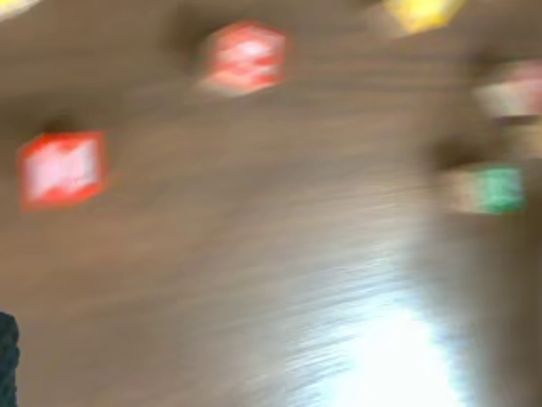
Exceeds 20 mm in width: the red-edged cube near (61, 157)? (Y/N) Y.
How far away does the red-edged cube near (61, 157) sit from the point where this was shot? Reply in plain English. Roughly 297 mm from the viewpoint.
